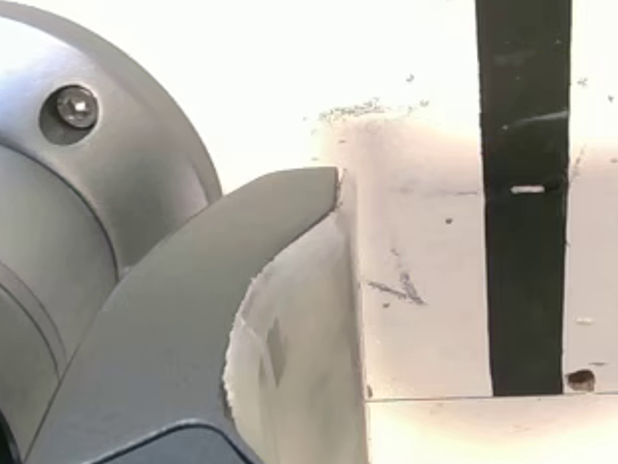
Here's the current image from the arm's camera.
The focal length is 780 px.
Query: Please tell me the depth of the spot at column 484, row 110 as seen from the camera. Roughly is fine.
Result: 18 cm or so.
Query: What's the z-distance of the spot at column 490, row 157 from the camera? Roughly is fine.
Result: 18 cm or so.
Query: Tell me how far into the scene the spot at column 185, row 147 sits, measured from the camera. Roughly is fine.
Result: 18 cm from the camera.
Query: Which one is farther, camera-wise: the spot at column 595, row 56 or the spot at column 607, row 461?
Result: The spot at column 607, row 461 is further away.
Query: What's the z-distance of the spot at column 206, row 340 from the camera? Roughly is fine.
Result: It's 8 cm away.
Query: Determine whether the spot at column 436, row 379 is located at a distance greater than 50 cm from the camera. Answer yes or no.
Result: no
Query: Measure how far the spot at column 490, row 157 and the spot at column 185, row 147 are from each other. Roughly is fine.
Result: Around 7 cm.
